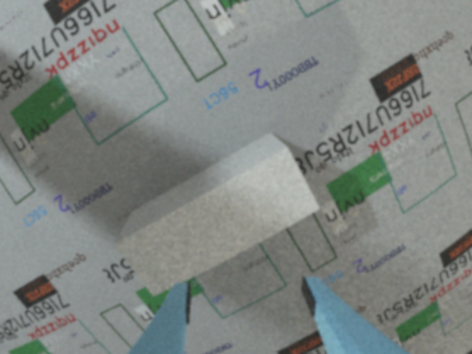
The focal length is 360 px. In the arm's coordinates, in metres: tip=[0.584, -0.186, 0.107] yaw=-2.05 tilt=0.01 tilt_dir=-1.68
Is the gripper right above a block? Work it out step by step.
Block: at (216, 214)
Spot straight below the gripper: (233, 213)
Error right in the image ~ -0.009 m
Error up in the image ~ 0.000 m
Image right, in the arm's axes = (cos(yaw), sin(yaw)) = (cos(-2.05), sin(-2.05)) = (-0.461, -0.887)
Image up, in the arm's axes = (-sin(yaw), cos(yaw)) = (0.887, -0.461)
Move = error right * image right + error up * image up = -0.009 * (-0.461, -0.887) + 0.000 * (0.887, -0.461) = (0.004, 0.008) m
Target = tip + move = (0.584, -0.186) + (0.004, 0.008) = (0.588, -0.178) m
Length of the move = sqrt(0.004**2 + 0.008**2) = 0.009 m
Lined up (within 0.02 m)? 0.009 < 0.02, so yes
